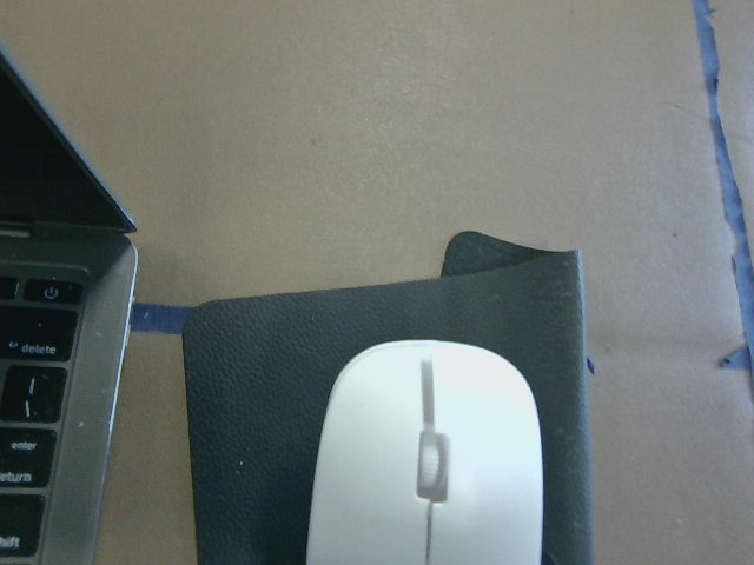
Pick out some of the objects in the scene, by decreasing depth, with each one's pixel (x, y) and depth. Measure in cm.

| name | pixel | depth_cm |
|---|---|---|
| black leather mouse pad | [262, 372] | 18.8 |
| blue tape strip | [149, 318] | 18.8 |
| gray laptop | [68, 263] | 17.8 |

